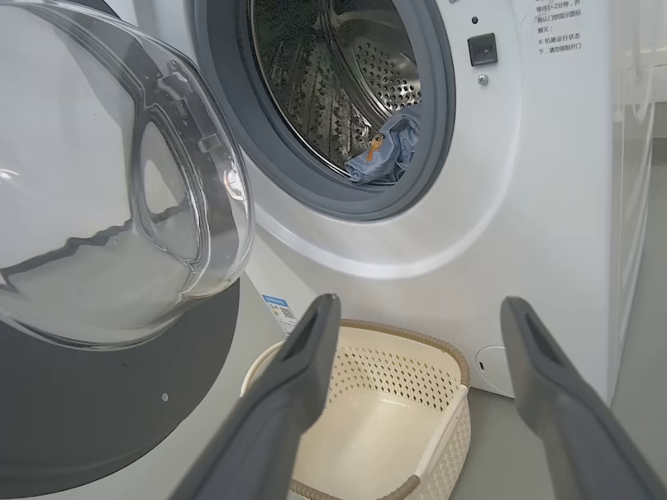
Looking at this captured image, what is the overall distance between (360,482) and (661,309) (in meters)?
0.49

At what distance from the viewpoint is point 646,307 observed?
0.53 metres

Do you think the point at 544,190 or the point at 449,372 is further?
the point at 449,372

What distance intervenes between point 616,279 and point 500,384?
21.9 centimetres

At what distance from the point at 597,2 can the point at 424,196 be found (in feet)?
0.76

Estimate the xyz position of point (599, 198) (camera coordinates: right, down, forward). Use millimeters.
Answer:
(205, -39, 278)

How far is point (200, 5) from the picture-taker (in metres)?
0.43

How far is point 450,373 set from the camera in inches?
18.66

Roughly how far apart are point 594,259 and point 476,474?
29.7 cm

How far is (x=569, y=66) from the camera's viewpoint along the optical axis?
0.24 m

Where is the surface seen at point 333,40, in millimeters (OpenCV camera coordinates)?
(2, -327, 630)

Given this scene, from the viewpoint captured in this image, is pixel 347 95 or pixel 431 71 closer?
pixel 431 71

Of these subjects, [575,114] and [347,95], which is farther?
[347,95]

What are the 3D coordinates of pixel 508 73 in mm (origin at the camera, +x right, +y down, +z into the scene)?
(132, -135, 283)

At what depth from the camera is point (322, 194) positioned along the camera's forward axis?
0.52m

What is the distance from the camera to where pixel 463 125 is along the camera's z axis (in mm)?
336

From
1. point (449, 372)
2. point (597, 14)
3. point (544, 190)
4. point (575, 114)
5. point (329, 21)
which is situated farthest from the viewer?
point (329, 21)

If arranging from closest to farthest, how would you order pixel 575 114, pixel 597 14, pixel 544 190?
pixel 597 14 < pixel 575 114 < pixel 544 190

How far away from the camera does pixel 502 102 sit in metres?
0.30

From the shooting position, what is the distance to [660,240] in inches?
24.57

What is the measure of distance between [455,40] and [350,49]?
1.255 feet

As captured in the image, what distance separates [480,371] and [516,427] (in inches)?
3.25

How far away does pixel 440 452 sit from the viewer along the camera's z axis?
368mm
